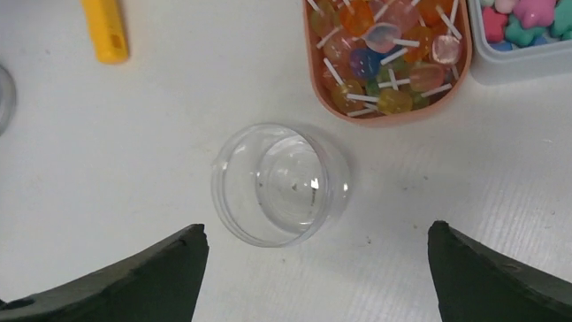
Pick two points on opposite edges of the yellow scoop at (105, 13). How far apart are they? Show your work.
Actual span ≈ 2.8 cm
Edge pixels: (87, 19), (118, 10)
Span in pixels = √((118 − 87)² + (19 − 10)²) = 32 px
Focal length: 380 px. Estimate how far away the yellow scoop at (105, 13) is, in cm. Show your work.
Depth = focal length × actual span / span in pixels = 380 × 2.8 / 32 = 33.2 cm
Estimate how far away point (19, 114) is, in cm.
40.4
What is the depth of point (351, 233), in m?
0.293
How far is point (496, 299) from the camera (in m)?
0.091
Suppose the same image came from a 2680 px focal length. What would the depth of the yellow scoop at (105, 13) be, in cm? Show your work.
Depth = focal length × actual span / span in pixels = 2680 × 2.8 / 32 = 234.5 cm
